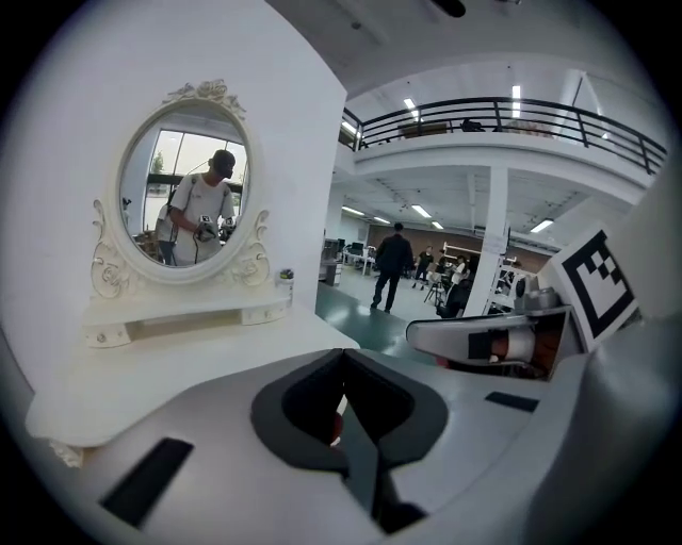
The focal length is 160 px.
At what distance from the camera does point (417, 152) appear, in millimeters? Approx. 1961 mm.
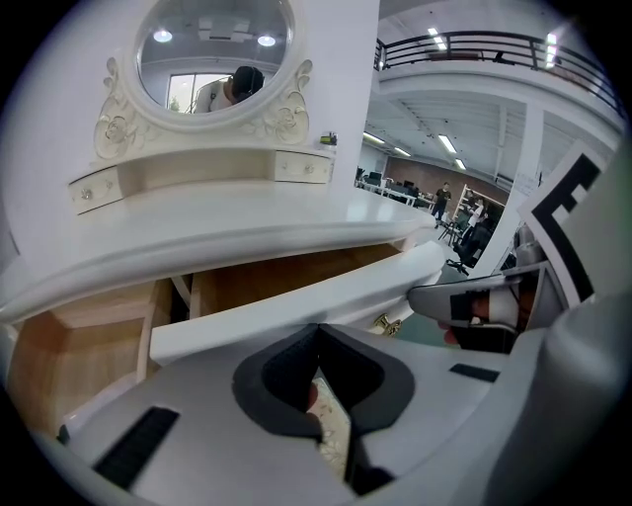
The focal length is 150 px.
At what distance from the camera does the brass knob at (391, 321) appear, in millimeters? Approx. 152 mm.
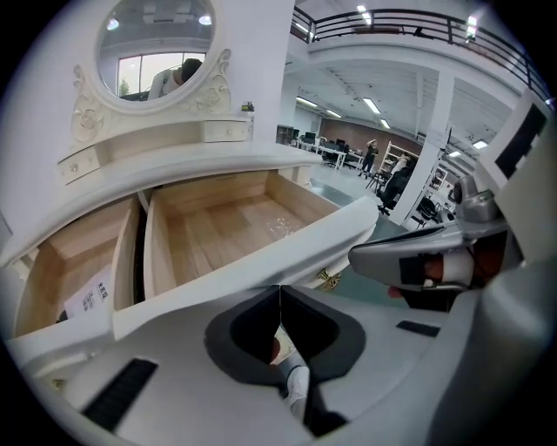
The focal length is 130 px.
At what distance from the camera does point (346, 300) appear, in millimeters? Approx. 72 mm.
